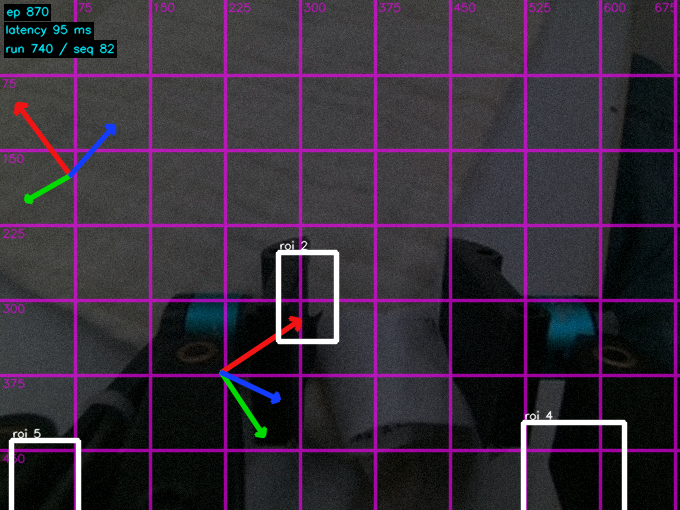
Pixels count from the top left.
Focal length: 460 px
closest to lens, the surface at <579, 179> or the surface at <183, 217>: The surface at <183, 217>
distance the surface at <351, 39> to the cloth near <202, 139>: 3 inches
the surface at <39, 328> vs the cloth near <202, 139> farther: The cloth near <202, 139>
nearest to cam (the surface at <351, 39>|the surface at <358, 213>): The surface at <358, 213>
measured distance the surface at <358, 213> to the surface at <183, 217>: 2 inches
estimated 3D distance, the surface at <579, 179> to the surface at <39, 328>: 6 inches
